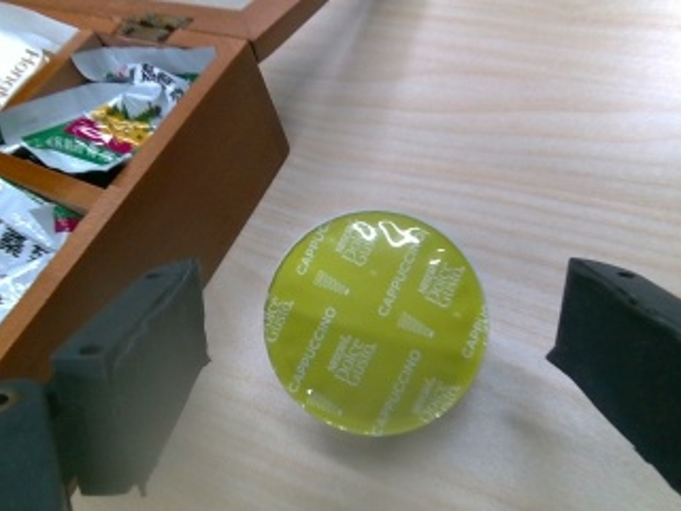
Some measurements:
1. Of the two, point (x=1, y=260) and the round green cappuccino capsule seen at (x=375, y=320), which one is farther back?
Point (x=1, y=260)
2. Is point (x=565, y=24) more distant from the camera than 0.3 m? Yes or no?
No
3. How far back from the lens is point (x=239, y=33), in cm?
Around 15 cm
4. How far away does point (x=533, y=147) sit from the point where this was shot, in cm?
Around 17 cm
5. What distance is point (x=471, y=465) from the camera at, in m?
Around 0.12 m
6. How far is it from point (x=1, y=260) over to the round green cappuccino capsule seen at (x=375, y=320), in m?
Around 0.11 m
